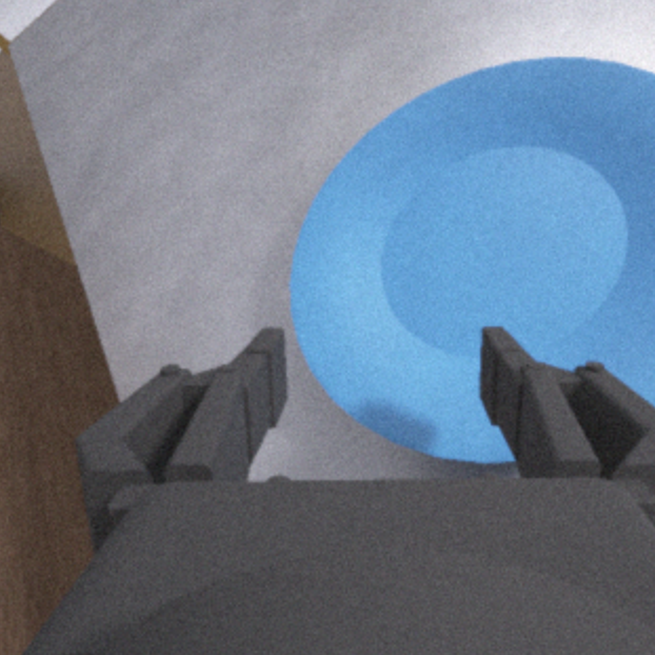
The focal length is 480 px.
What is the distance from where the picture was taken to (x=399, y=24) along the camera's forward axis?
1.078 feet

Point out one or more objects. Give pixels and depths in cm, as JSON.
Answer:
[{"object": "plate", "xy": [525, 243], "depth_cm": 20.8}]

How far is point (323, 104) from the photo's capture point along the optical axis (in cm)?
33.5

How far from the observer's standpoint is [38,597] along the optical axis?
0.559 meters

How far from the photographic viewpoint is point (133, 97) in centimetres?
50.2

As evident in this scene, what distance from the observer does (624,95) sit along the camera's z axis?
7.62 inches

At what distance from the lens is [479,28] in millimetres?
284

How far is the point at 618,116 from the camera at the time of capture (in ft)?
0.642

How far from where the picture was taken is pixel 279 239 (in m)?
0.302
